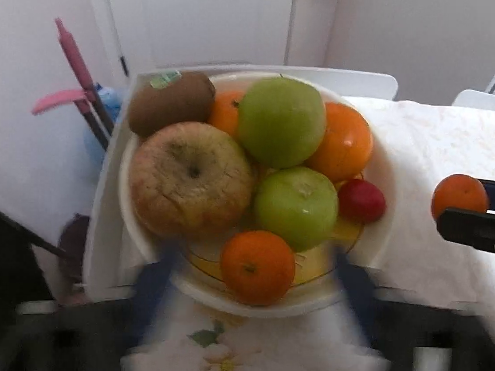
**In a NumPy image array indexed as img[row, col] with row 0 at the top, is the row index of the kiwi larger than that of the brownish wrinkled apple? Return JSON.**
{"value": "no"}

**If this photo were flipped upside down, would the kiwi appear below the brownish wrinkled apple? Return JSON.**
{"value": "yes"}

